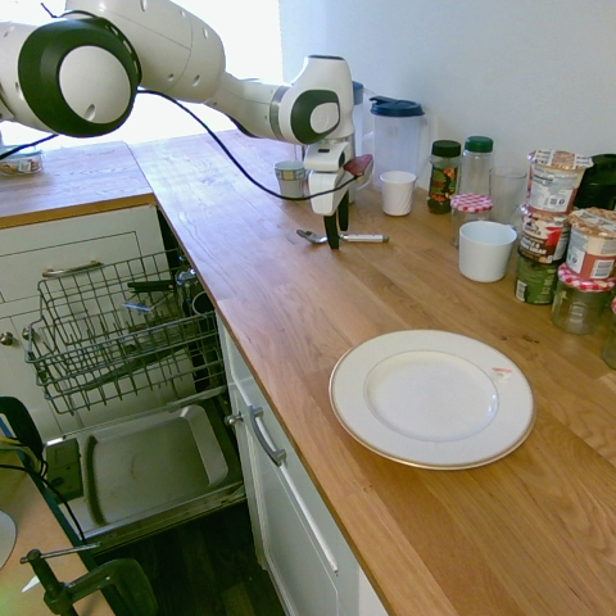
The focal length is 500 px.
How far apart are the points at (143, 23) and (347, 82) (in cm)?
38.7
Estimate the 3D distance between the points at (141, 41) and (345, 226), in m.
0.583
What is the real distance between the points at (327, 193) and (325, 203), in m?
0.020
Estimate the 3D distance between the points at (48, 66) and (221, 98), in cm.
37.1
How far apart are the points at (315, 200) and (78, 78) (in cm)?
48.1
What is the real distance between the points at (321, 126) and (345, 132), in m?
0.085
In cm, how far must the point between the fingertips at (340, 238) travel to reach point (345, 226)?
4.1
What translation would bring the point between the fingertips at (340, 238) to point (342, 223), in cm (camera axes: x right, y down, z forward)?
0.2, -3.4, 2.6
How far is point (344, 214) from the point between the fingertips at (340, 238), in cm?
5.3
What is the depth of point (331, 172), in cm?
88.0
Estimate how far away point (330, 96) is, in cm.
80.9
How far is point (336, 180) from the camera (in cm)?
92.9
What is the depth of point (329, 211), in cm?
90.2
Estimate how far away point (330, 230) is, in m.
0.975
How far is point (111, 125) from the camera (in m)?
0.494
